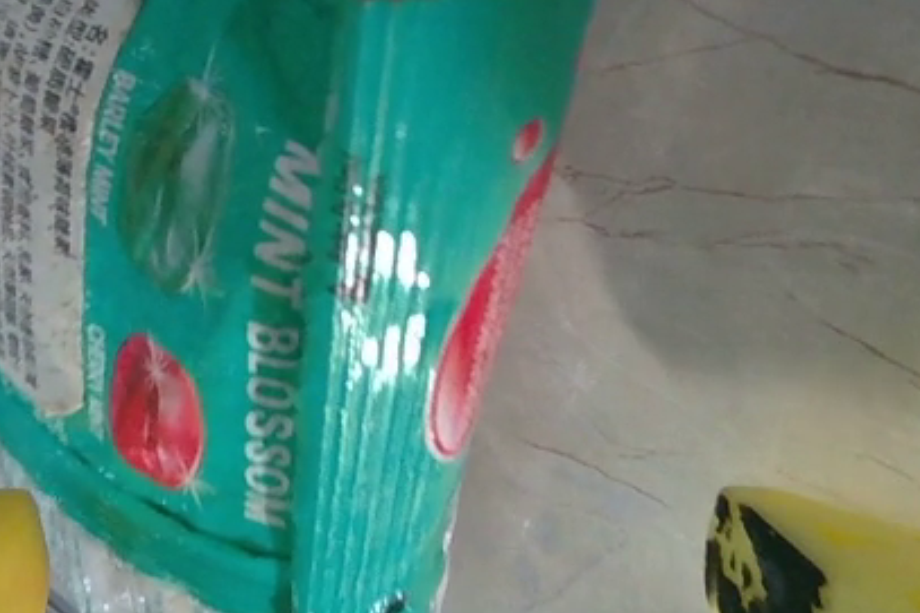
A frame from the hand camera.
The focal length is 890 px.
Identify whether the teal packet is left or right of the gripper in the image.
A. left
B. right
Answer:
A.
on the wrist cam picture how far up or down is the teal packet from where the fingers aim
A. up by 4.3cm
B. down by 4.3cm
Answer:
A.
